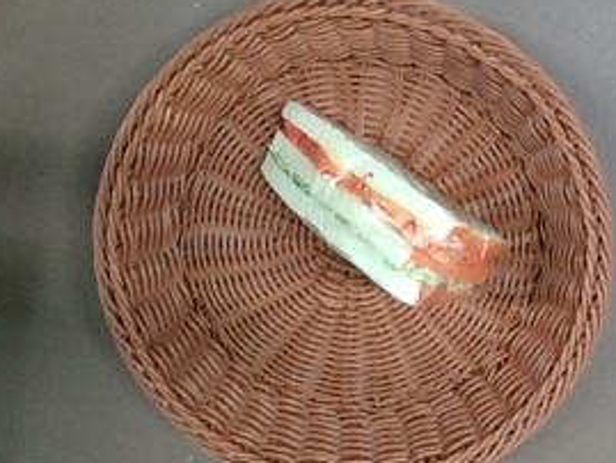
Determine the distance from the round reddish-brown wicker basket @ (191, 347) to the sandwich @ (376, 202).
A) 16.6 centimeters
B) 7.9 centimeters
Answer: A
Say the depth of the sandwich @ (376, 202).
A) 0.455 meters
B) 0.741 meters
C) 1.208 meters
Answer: A
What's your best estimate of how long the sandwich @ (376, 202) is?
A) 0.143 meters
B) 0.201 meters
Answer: A
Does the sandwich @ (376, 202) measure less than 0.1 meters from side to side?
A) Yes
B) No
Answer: A
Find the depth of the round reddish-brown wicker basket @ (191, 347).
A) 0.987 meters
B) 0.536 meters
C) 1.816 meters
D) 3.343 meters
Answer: B
